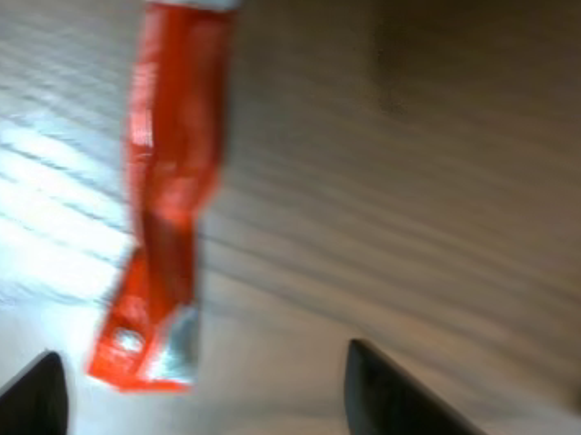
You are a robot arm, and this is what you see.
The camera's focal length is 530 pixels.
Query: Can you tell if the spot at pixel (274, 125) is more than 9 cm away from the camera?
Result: yep
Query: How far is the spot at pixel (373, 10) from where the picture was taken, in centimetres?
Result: 13.5 cm
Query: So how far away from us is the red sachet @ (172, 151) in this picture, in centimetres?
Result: 12.2 cm
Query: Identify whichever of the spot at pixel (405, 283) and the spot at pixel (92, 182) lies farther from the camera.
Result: the spot at pixel (405, 283)
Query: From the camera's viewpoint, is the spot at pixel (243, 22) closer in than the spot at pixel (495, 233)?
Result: yep
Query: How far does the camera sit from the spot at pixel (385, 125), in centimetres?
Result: 14.8 cm
